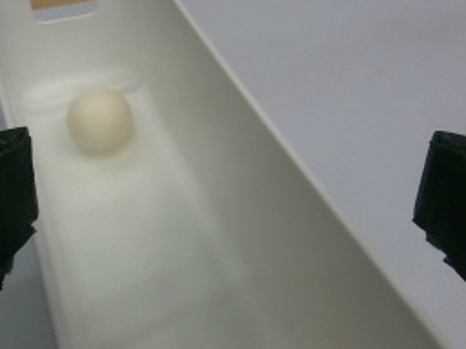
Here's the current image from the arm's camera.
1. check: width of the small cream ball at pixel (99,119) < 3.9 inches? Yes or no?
Yes
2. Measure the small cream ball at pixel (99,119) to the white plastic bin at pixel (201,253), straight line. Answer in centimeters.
9.8 centimeters
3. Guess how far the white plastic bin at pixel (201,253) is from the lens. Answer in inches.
8.5 inches
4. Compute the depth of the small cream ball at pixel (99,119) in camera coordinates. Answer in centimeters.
23.7 centimeters
